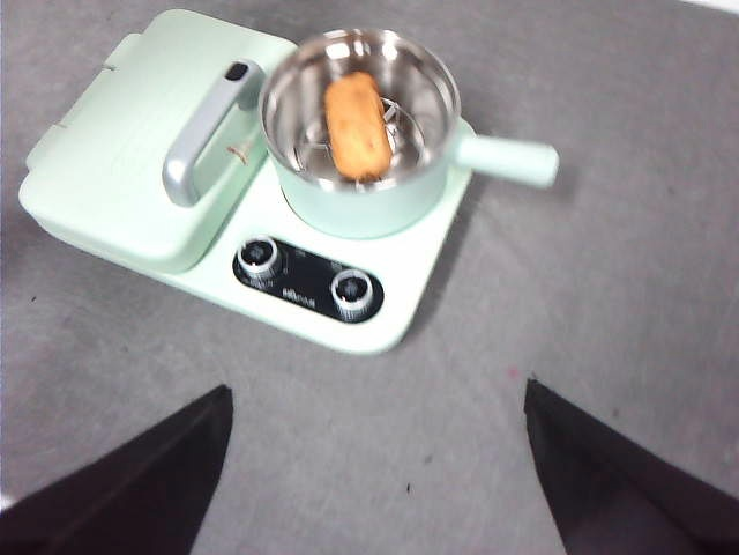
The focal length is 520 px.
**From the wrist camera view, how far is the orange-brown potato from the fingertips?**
The orange-brown potato is located 310 mm from the end effector's fingertips.

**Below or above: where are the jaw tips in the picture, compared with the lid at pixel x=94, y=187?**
In the picture, the jaw tips are below the lid at pixel x=94, y=187.

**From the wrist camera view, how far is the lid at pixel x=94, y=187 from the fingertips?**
The lid is located 414 mm from the end effector's fingertips.

